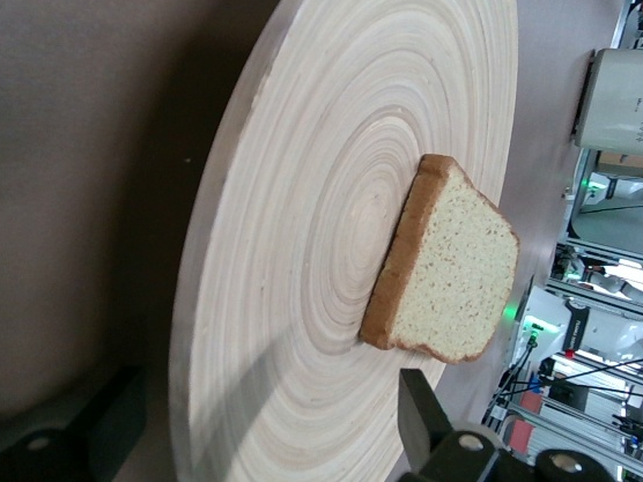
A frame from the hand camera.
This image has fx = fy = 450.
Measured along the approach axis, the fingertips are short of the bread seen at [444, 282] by 11.1 cm.
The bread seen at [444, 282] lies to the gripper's right.
